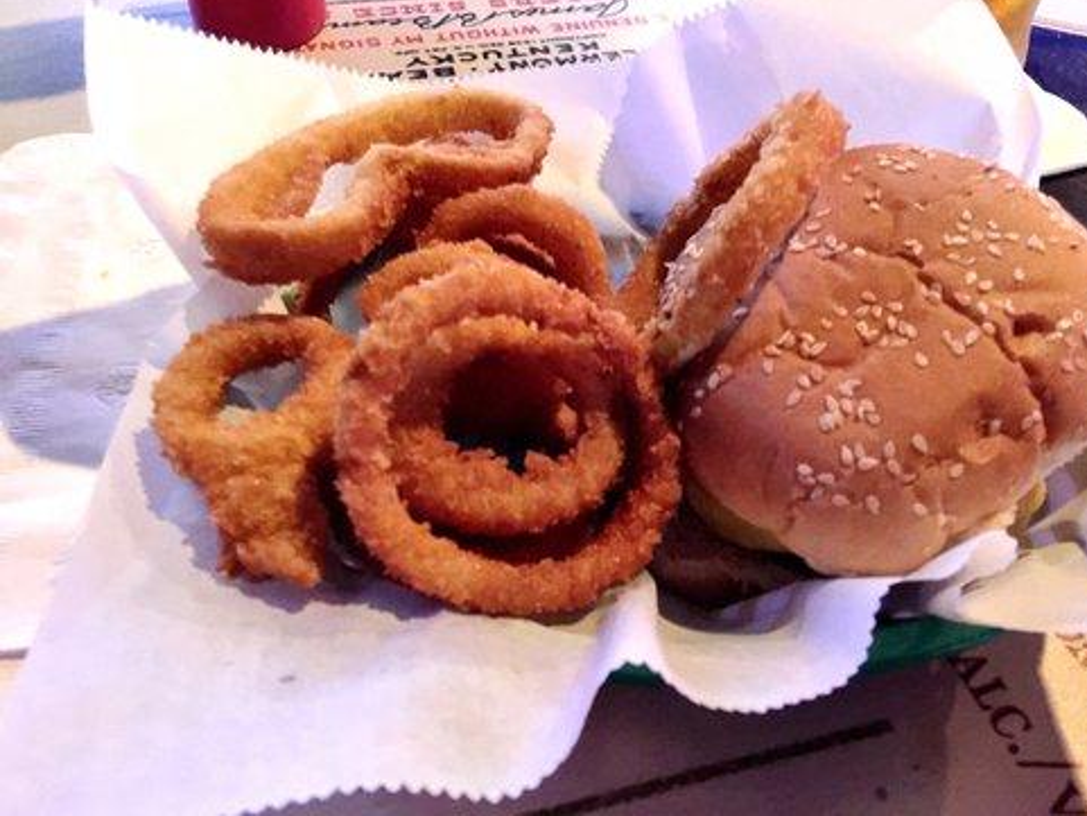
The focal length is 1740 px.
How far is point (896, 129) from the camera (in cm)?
45.4
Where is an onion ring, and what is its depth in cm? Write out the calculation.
Location: (453, 554)
Opposite edges: (394, 301), (602, 591)
Size in pixels = √((602 - 394)² + (591 - 301)²) = 357 px
Physical size ≈ 7.1 cm
Distance from the camera = focal length · physical size / size in pixels = 1740 · 7.1 / 357 = 34.6 cm
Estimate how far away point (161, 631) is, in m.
0.345
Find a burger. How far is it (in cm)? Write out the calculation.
Location: (880, 362)
Opposite edges: (658, 557), (1079, 227)
Size in pixels = √((1079 - 658)² + (557 - 227)²) = 535 px
Physical size ≈ 11.1 cm
Distance from the camera = focal length · physical size / size in pixels = 1740 · 11.1 / 535 = 36.1 cm
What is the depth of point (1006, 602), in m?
0.347
